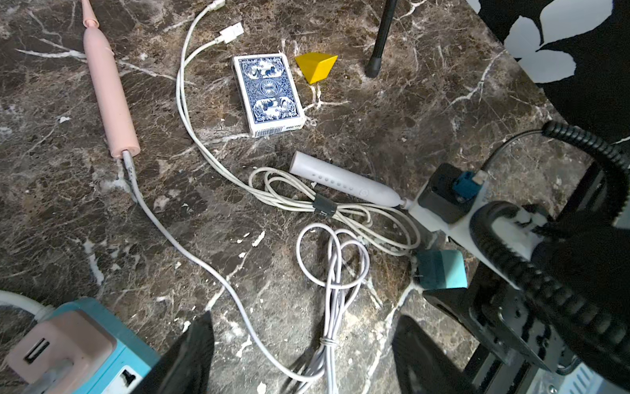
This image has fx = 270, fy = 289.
The additional distance from the camera to the stand leg located at [388, 15], beyond the pink adapter located at [61, 347], is 16.7 centimetres.
Of the spot at pixel [600, 94] and the marble table located at [28, 213], the more distant from the viewpoint is the spot at pixel [600, 94].
In the real scene, the stand leg located at [388, 15] and the pink adapter located at [61, 347] are separated by 41.5 centimetres, point to point.
Measured from the camera, the farther of the spot at pixel [334, 111] and the spot at pixel [466, 113] is the spot at pixel [466, 113].
Measured from the camera, the farther of the spot at pixel [330, 385] and the spot at pixel [436, 191] is the spot at pixel [330, 385].
The spot at pixel [508, 385] and the spot at pixel [124, 124] differ in depth, and the closer of them is the spot at pixel [124, 124].
In the real scene, the marble table located at [28, 213] and the spot at pixel [330, 385] are separated by 30.0 centimetres, point to point.
